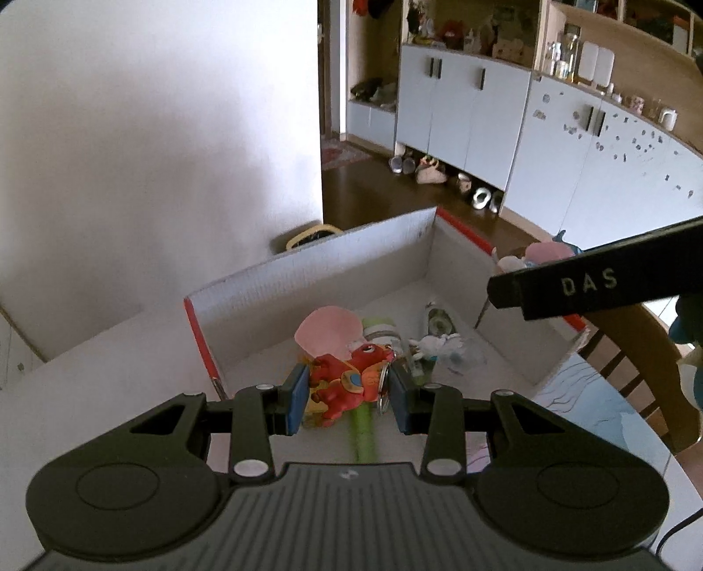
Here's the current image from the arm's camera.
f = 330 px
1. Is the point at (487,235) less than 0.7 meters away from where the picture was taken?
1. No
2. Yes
1. No
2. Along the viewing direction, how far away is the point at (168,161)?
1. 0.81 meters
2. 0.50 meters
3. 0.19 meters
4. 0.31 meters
1. 0.81 meters
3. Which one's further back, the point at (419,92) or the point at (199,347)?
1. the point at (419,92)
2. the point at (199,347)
1. the point at (419,92)
